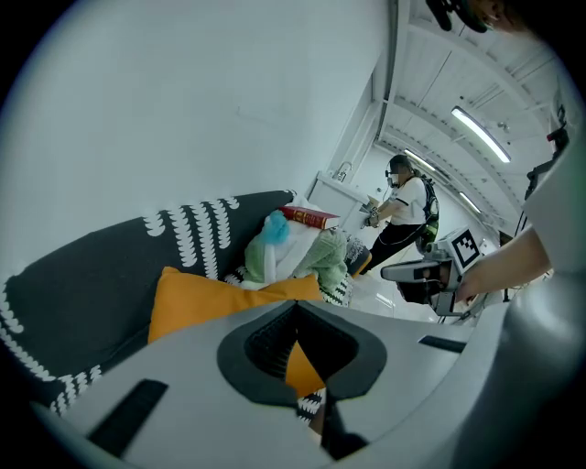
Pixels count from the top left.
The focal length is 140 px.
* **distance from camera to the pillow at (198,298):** 26.4cm
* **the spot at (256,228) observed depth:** 59.2cm
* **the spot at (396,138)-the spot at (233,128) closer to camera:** the spot at (233,128)
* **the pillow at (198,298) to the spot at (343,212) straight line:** 116.2cm
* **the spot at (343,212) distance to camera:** 116.1cm
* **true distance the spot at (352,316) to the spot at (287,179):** 80.4cm
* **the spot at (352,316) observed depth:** 7.5cm
